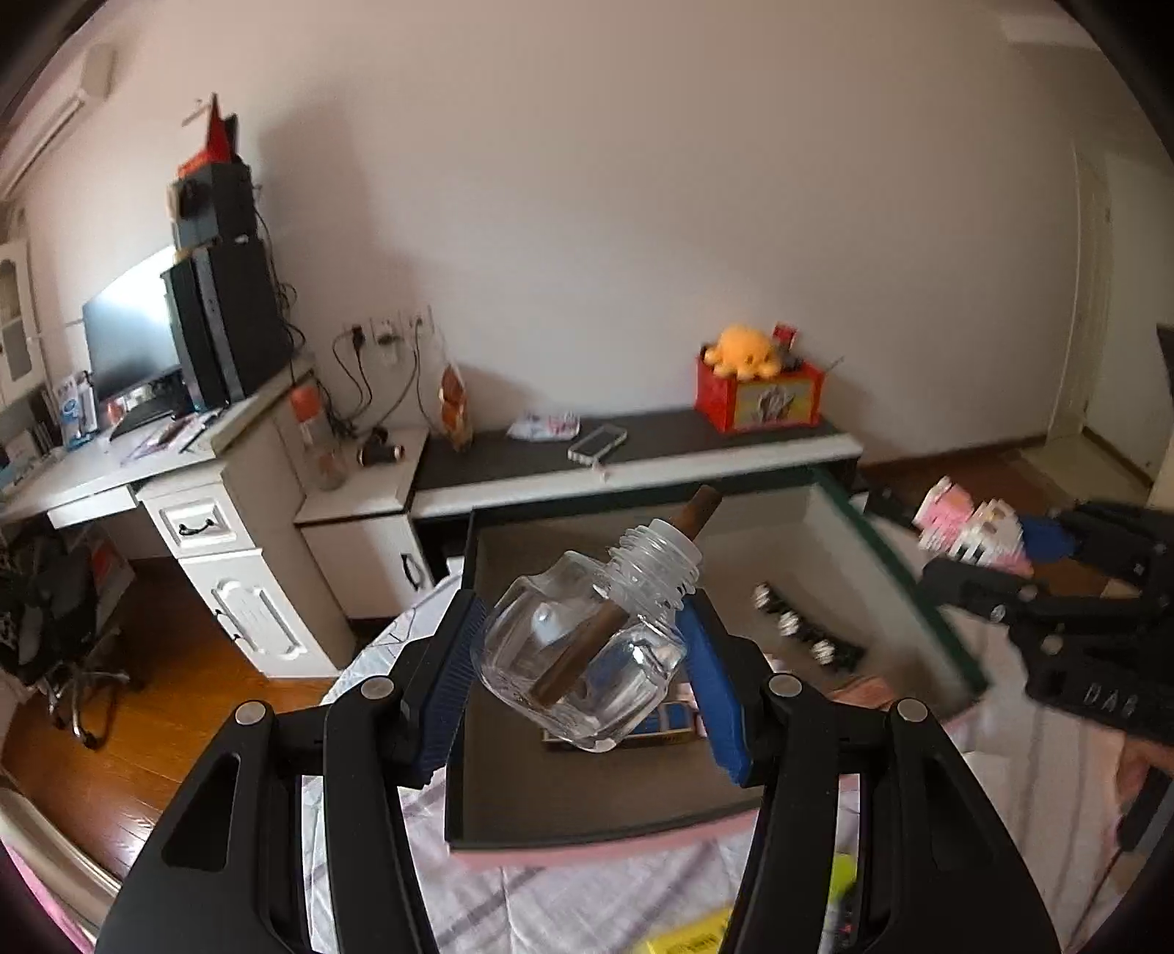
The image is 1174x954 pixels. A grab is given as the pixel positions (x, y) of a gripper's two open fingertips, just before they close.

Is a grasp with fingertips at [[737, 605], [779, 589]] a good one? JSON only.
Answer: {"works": true}

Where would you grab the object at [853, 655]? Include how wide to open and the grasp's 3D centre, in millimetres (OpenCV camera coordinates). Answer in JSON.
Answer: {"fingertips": [[784, 660], [813, 605]], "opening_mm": 56, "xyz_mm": [145, 97, 256]}

